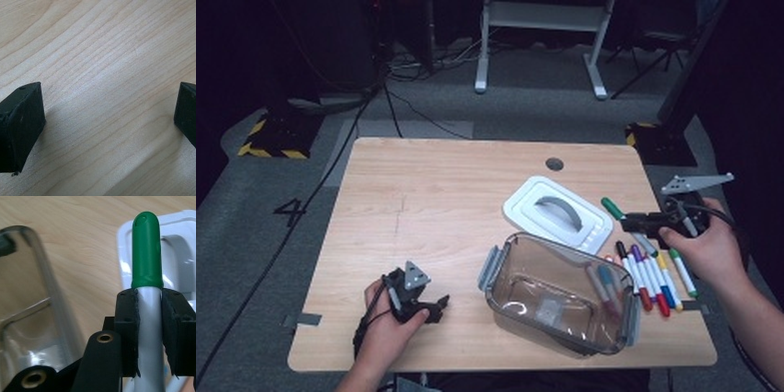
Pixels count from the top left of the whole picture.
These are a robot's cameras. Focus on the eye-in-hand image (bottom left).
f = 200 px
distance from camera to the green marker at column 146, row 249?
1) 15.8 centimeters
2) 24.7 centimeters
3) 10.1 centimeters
3) 10.1 centimeters
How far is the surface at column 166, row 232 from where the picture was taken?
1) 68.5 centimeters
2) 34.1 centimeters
2) 34.1 centimeters
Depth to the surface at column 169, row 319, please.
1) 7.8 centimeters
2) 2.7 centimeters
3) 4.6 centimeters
1) 7.8 centimeters
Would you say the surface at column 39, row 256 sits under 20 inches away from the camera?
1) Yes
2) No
1) Yes
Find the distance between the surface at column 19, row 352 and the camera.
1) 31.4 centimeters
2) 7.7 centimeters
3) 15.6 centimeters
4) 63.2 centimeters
1) 31.4 centimeters
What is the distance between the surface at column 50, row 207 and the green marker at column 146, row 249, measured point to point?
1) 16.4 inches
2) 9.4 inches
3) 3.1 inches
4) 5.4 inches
1) 16.4 inches
